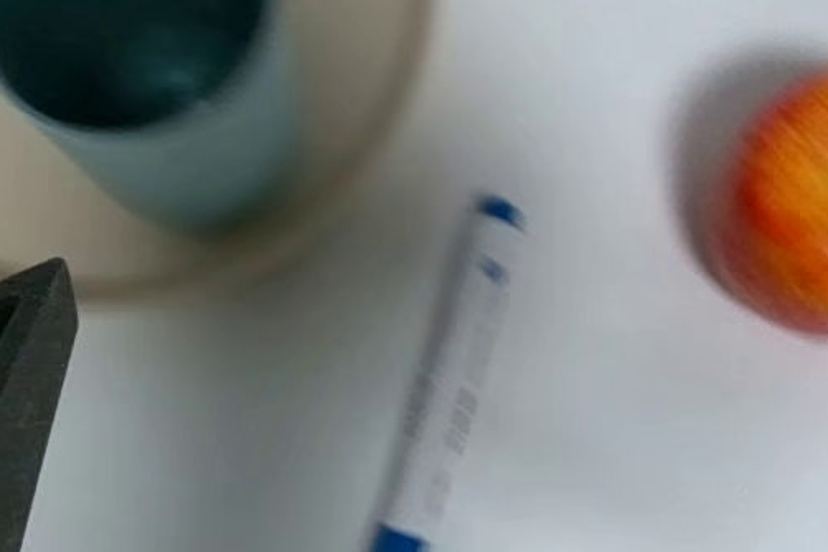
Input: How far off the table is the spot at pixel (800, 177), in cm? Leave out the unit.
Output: 6.6
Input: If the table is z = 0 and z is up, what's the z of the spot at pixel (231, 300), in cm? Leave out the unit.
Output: 0.0
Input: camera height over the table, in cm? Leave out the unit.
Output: 34.2
